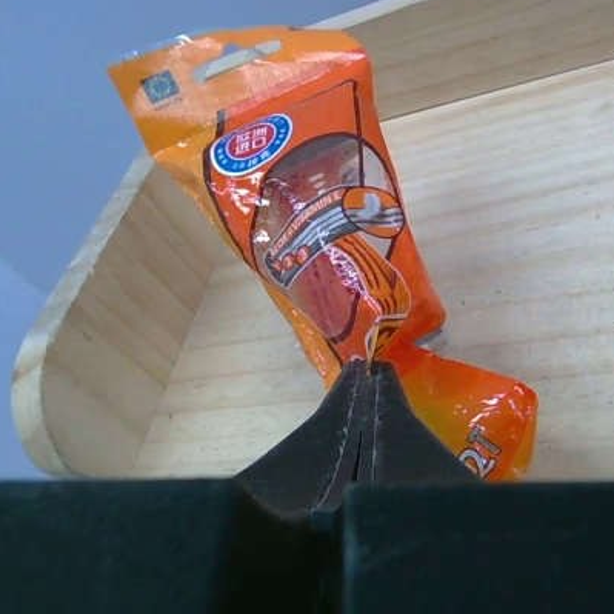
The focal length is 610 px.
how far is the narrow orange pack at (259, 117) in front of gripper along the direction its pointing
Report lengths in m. 0.058 m
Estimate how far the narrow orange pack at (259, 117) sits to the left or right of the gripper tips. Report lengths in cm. Left: 2.9 cm
